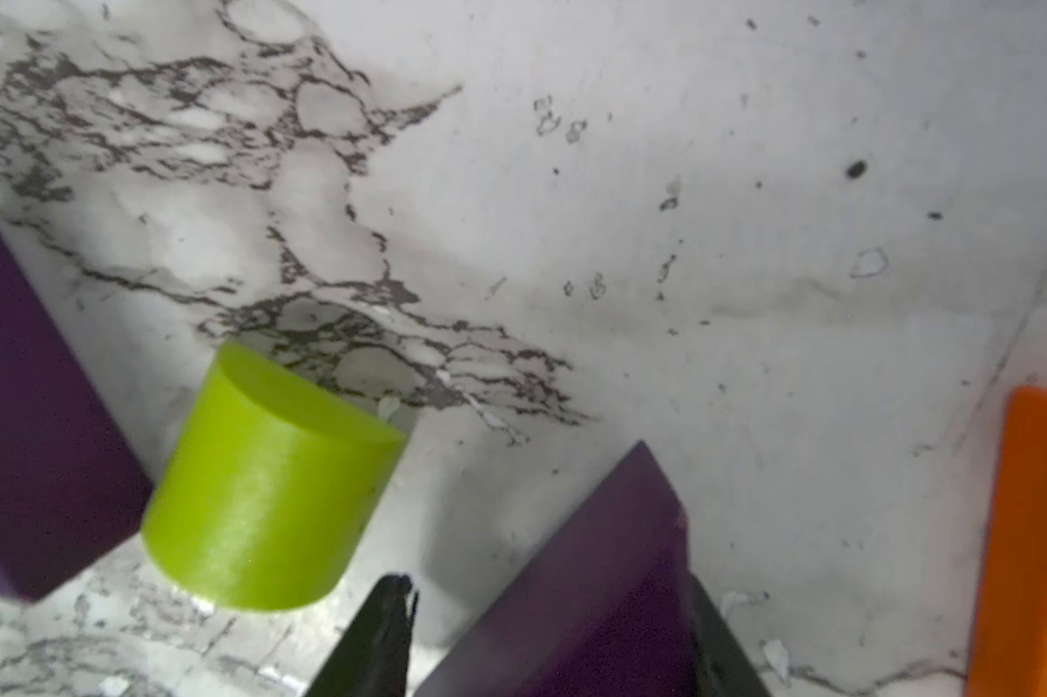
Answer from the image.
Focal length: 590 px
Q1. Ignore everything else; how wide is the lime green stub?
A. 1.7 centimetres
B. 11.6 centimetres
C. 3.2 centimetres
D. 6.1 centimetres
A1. C.

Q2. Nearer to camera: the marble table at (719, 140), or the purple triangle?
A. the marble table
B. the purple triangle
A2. B.

